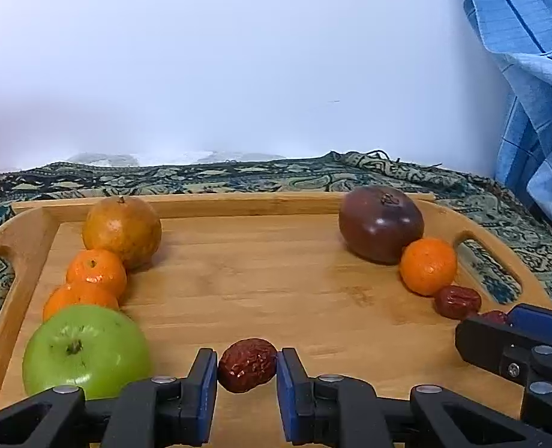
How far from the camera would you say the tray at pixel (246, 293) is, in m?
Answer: 0.279 meters
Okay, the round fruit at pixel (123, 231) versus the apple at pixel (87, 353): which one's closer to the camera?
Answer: the apple
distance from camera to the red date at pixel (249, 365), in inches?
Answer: 5.8 inches
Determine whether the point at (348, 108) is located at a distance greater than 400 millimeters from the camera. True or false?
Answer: true
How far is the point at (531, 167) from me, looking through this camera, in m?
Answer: 0.668 meters
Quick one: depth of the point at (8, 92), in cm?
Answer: 49.6 centimeters
